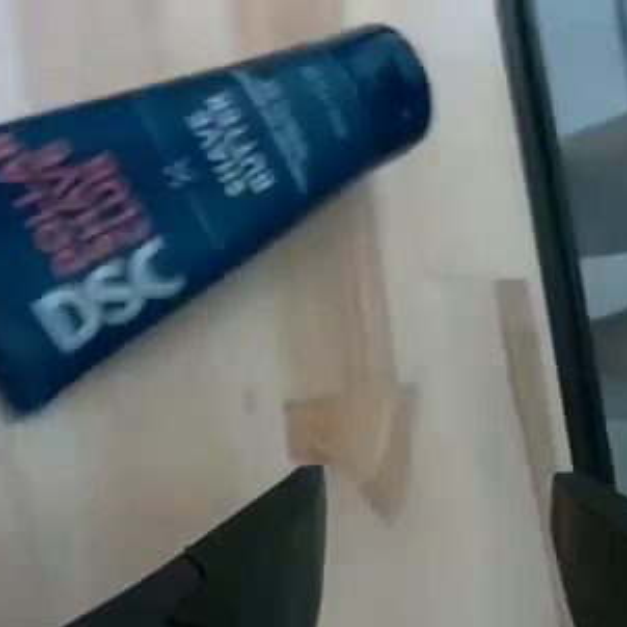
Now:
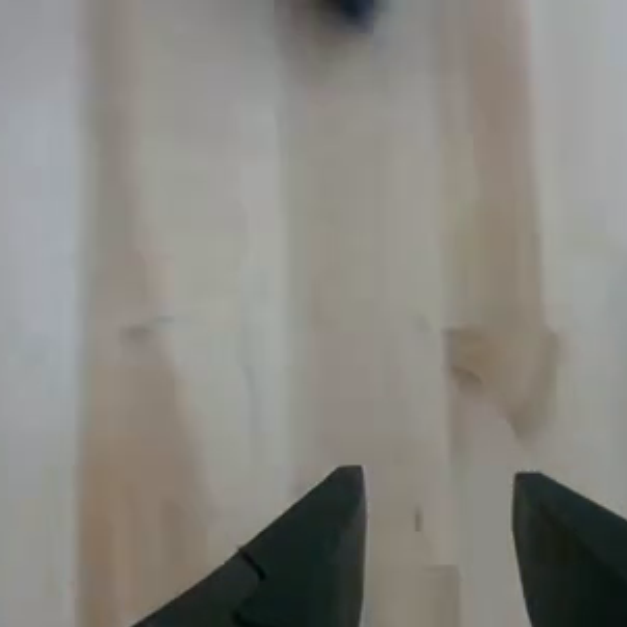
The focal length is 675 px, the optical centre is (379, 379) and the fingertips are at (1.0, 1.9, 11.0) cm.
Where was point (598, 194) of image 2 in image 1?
[441, 209]
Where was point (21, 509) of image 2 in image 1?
out of view
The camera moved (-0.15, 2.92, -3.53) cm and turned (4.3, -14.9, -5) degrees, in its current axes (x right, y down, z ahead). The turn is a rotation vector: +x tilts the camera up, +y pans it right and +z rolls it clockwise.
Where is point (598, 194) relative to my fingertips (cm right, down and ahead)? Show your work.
Same point in image 1: (441, 209)
Lens distortion: small
Corrected for the turn = (441, 209) rotated by (-4.3, 14.9, 5) degrees = (637, 267)
Shift in y = 267 - 194 = 73 px
Pixels from centre = 267 - 379 = -112 px
Depth = (focal length × move down - pixels from centre × move ahead) / shift = (675 × 2.92 - (-112) × (-3.53)) / 73 = (1971 - 395.36) / 73 = 1575.64 / 73 = 21.6 cm
Right of the camera = (x - centre x) × depth / focal length = (598 - 379) × 21.6 / 675 = 7.0 cm
Down from the camera = (y - centre y) × depth / focal length = (194 - 379) × 21.6 / 675 = -5.9 cm
Offset = (right, down, depth) - fingertips = (7.0, -5.9, 21.6) - (1.0, 1.9, 11.0) = (6.0, -7.8, 10.6) cm
Would the fingertips close on that exact spot? no
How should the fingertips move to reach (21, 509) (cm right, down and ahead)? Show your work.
Same point in image 1: out of view, so can't triangulate
Depth by eye ≈ 13.4 cm
Right of the camera = (x - centre x) × depth / focal length = (21 - 379) × 13.4 / 675 = -7.1 cm
Down from the camera = (y - centre y) × depth / focal length = (509 - 379) × 13.4 / 675 = 2.6 cm
Offset = (right, down, depth) - fingertips = (-7.1, 2.6, 13.4) - (1.0, 1.9, 11.0) = (-8.1, 0.7, 2.4) cm
Would the fingertips close on that exact spot? no
